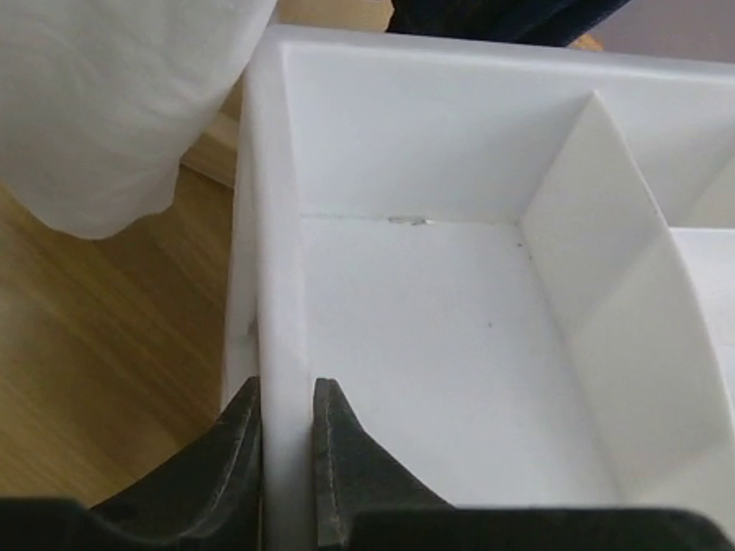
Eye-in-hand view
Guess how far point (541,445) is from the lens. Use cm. 22.5
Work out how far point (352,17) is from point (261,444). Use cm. 40.4
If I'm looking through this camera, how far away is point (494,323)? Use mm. 251
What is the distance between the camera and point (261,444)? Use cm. 11.4
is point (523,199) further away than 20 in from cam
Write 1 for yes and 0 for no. 0
